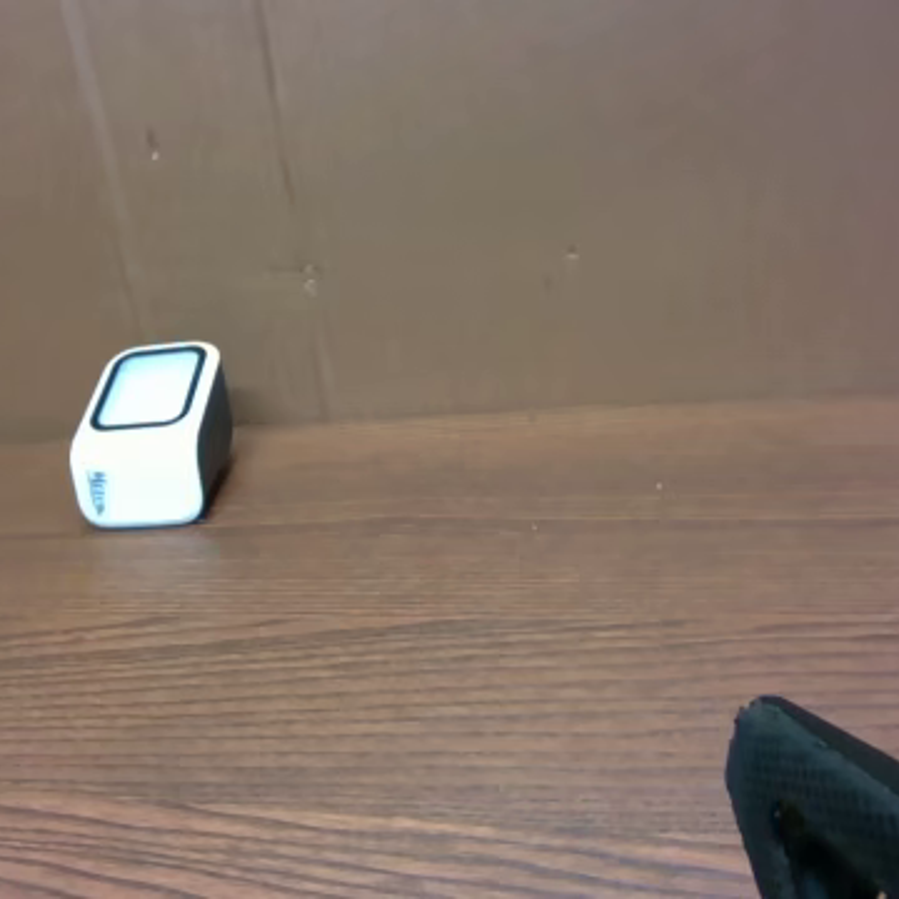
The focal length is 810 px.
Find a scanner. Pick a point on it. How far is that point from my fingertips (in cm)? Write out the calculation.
Where the fingertips would meet: at (330, 743), depth ≈ 9.5 cm
Scanner: at (156, 438), depth ≈ 52.5 cm
Ahead = object depth − fingertip depth = 52.5 − 9.5 = 43.0 cm
Right of the fingertips ≈ -11.4 cm
Down from the fingertips ≈ -4.0 cm
Straight-line distance = √(ahead² + right² + down²) = √(43.0² + (-11.4)² + (-4.0)²) = 44.7 cm
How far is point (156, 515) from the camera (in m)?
0.536
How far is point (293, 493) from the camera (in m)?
0.556
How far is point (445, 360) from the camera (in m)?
0.624
